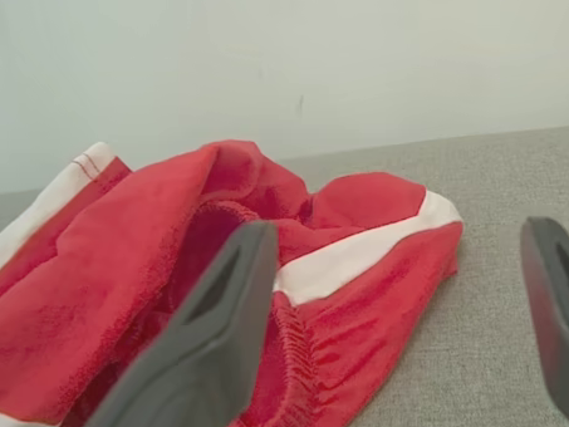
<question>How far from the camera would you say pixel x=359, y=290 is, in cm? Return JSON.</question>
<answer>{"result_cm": 26.0}</answer>
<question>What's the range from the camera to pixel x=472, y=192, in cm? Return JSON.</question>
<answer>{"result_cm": 35.7}</answer>
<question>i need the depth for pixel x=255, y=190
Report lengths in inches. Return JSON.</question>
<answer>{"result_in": 11.7}</answer>
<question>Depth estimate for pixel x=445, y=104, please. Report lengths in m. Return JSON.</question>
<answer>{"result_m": 0.595}</answer>
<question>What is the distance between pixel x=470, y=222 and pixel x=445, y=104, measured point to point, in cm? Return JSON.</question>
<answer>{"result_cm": 29.7}</answer>
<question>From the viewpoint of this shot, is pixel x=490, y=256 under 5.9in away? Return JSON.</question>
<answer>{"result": false}</answer>
